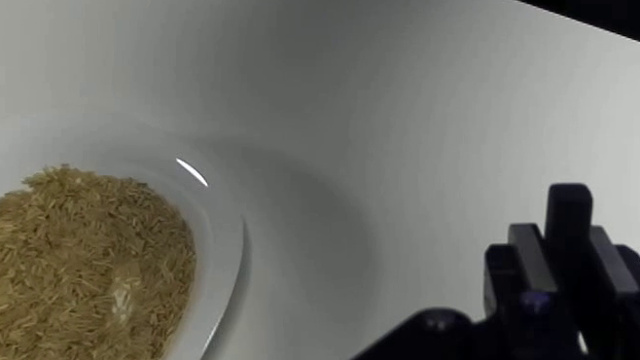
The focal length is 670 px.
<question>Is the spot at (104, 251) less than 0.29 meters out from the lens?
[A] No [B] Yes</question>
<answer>A</answer>
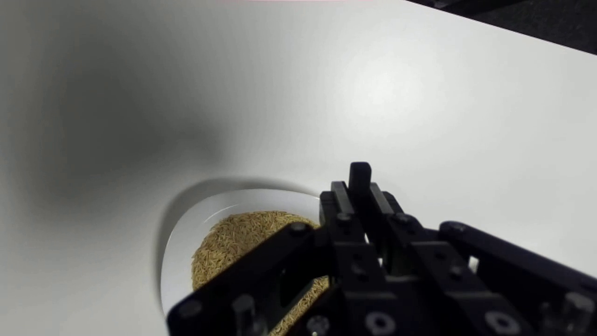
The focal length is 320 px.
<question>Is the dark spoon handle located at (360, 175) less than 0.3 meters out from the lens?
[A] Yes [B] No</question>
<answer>A</answer>
